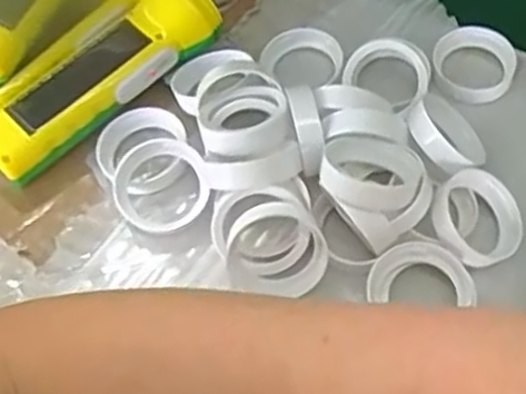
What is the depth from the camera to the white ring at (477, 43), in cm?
49.4
